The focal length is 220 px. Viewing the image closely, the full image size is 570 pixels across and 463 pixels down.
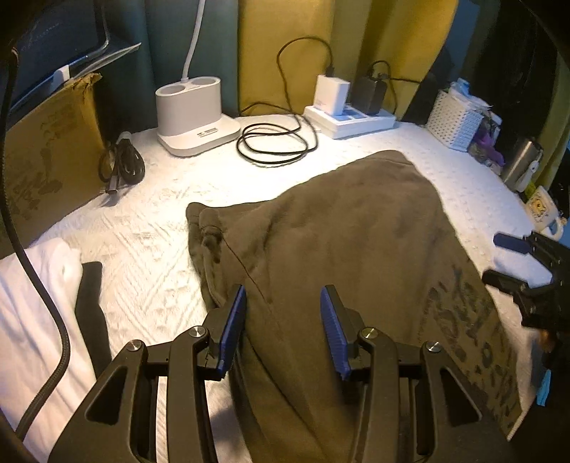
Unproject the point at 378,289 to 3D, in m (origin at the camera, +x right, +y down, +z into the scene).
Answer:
(0.064, 0.036, 0.136)

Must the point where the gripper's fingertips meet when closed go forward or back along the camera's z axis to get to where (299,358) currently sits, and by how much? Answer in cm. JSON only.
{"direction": "back", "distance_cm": 2.6}

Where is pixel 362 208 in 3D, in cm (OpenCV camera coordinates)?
(6.5, -2.3, 17.3)

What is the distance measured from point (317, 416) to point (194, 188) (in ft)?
0.683

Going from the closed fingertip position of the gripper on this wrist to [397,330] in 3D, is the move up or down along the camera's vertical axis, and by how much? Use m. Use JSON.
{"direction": "down", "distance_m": 0.027}

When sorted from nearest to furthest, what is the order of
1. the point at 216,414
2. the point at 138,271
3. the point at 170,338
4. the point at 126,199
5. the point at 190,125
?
the point at 216,414 < the point at 170,338 < the point at 138,271 < the point at 126,199 < the point at 190,125

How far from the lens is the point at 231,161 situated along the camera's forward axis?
228mm

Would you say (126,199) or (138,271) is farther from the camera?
(126,199)

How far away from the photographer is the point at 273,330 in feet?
0.368

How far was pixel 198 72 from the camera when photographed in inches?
8.53

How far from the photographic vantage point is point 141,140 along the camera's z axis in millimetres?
242

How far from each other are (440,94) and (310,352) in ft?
1.796

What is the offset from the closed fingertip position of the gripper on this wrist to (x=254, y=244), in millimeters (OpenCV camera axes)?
(-19, -29, 12)

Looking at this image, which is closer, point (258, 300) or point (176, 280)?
point (258, 300)

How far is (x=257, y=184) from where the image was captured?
8.28 inches

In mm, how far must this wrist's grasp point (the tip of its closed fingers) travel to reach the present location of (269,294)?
9

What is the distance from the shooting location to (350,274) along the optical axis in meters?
0.143

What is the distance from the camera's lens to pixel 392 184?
0.186m

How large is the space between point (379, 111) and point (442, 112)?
0.199 metres

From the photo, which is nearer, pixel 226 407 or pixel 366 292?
pixel 226 407

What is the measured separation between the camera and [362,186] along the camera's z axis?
0.185 meters

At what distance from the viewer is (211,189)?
19.8 cm

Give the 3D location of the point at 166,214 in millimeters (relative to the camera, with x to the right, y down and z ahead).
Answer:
(-104, -20, 175)

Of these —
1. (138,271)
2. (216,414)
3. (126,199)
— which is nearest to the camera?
(216,414)

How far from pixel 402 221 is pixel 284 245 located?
101mm

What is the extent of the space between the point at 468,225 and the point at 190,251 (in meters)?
0.329

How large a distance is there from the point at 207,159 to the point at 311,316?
19.8 cm
